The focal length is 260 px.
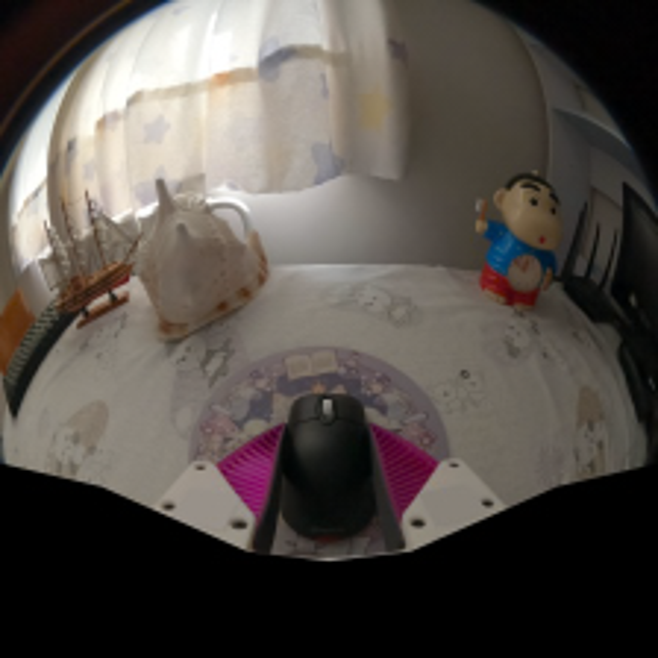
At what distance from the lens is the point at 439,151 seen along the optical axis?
46.4cm

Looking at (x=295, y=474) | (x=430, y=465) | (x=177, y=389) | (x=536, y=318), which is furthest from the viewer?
(x=536, y=318)

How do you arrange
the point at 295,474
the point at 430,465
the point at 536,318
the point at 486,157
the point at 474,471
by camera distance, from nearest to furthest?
the point at 430,465, the point at 295,474, the point at 474,471, the point at 536,318, the point at 486,157

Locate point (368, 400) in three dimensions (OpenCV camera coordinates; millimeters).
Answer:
(36, 67, 228)

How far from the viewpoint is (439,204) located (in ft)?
1.82

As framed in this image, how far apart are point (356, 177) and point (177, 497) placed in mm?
632

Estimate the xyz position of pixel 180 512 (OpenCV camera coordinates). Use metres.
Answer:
(-0.051, 0.064, 0.058)

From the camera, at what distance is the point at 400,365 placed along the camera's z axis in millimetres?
262

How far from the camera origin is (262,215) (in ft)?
1.90

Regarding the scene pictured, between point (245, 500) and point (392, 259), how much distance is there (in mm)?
671

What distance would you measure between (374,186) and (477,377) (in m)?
0.49

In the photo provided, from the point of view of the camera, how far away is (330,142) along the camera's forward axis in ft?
1.35

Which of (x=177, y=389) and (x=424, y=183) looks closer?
(x=177, y=389)

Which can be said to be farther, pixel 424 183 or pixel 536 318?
pixel 424 183

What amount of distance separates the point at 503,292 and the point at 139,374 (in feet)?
1.74

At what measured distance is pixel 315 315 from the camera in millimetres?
323

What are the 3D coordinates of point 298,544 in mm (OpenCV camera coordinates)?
(-22, 154, 131)

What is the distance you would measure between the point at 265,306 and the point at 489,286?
1.166 feet

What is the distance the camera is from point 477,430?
0.20 meters

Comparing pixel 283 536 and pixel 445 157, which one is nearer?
pixel 283 536

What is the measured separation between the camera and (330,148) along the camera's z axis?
42.0 cm

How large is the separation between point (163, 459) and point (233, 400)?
0.09m

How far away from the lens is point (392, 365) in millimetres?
261
